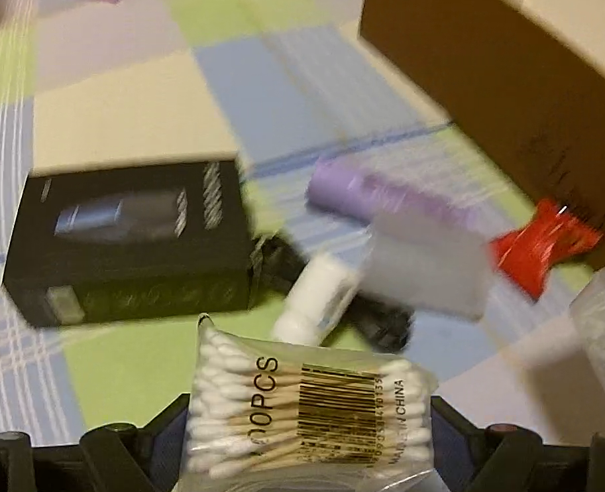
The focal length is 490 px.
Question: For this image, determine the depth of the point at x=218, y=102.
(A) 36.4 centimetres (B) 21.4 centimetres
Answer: A

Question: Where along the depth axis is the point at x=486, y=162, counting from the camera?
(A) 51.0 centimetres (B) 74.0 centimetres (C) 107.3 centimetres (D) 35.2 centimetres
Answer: D

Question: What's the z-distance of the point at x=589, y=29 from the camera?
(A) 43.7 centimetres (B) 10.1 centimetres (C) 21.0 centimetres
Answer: A

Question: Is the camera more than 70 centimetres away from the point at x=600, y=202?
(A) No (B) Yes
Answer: A

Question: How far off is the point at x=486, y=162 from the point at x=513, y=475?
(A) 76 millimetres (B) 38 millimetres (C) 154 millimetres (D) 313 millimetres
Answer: D

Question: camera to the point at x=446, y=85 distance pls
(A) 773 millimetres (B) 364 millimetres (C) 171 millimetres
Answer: B

